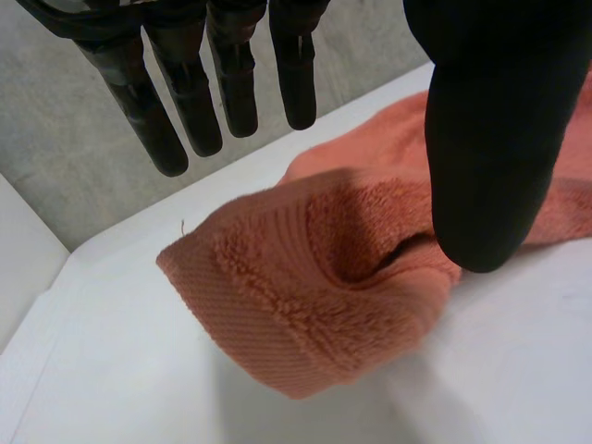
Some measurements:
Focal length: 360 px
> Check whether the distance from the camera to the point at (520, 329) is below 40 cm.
Yes
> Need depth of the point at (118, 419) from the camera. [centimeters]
22.8 cm.
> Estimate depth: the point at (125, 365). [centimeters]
Looks like 27.2 cm.
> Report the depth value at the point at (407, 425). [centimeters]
Maybe 15.4 cm.
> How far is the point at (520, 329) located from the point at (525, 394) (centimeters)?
About 3.3 cm.
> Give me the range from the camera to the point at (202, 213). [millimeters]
The camera is 499 mm from the point at (202, 213).
